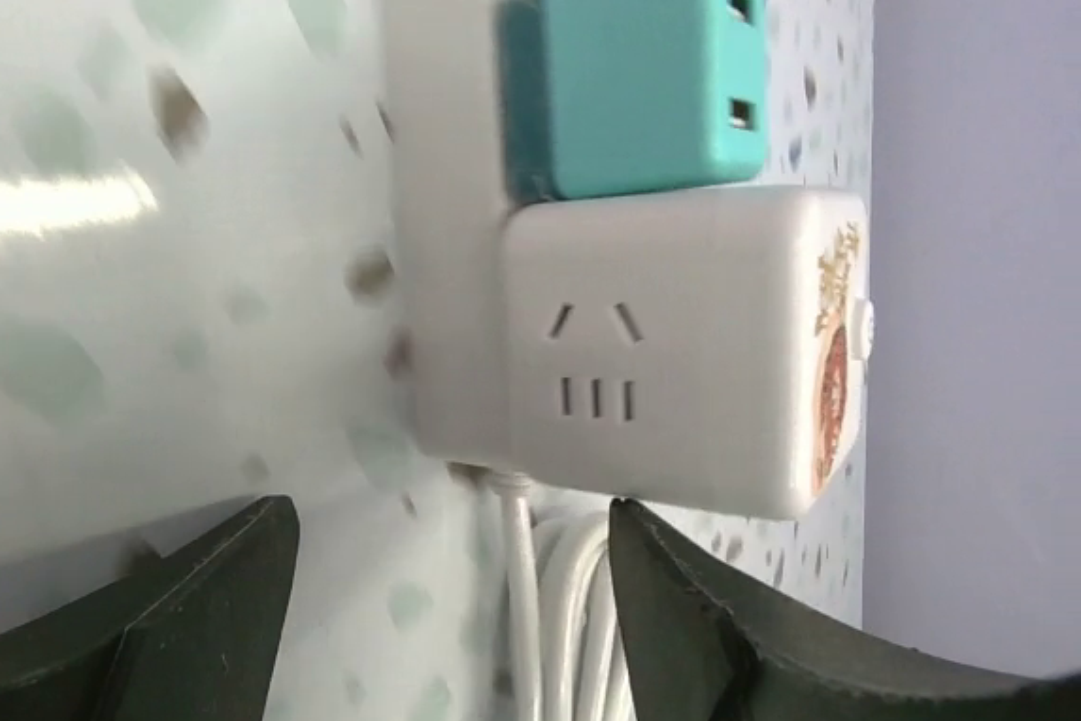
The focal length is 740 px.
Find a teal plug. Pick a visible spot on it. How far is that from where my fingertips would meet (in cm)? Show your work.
Where the fingertips would meet: at (448, 513), depth ~ 14.8 cm
Teal plug: at (655, 31), depth ~ 12.1 cm
Ahead = object depth - fingertip depth = 12.1 - 14.8 = -2.7 cm
Right of the fingertips ~ 3.6 cm
Down from the fingertips ~ -8.4 cm
Straight-line distance = sqrt(ahead**2 + right**2 + down**2) = sqrt((-2.7)**2 + 3.6**2 + (-8.4)**2) = 9.5 cm
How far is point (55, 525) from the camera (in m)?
0.118
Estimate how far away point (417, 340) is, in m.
0.171
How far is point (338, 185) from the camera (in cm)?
15.6
